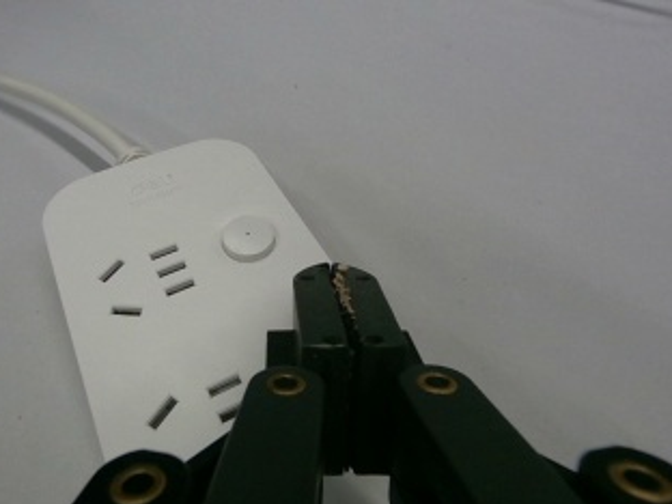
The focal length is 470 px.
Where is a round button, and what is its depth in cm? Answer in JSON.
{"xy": [248, 233], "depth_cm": 12.7}
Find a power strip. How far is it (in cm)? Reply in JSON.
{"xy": [182, 242], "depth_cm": 12.8}
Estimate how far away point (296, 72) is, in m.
0.233
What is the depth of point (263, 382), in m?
0.070
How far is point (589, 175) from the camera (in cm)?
18.9
